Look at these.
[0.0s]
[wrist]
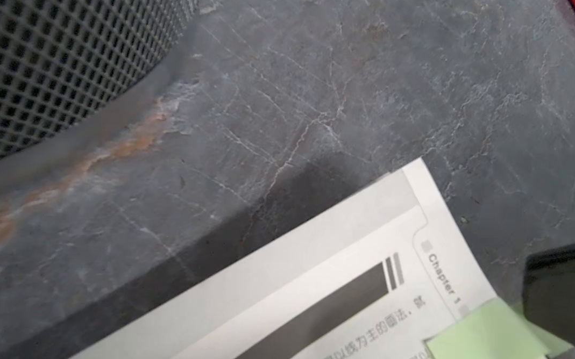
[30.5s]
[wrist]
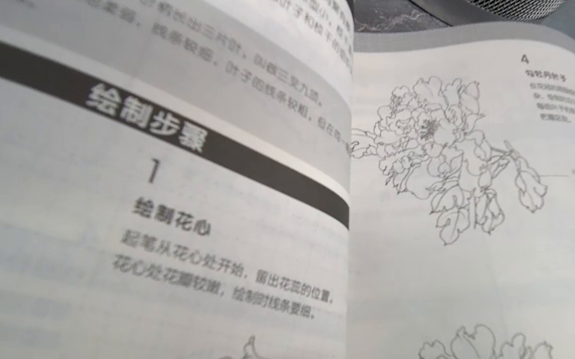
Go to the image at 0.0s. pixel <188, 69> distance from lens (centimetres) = 14.9
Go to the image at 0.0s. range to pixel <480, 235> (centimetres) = 15.7
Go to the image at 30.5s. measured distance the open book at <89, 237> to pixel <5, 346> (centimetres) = 2.1
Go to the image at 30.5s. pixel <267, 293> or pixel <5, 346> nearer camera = pixel <5, 346>
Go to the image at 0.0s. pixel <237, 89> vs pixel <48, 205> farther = pixel <237, 89>
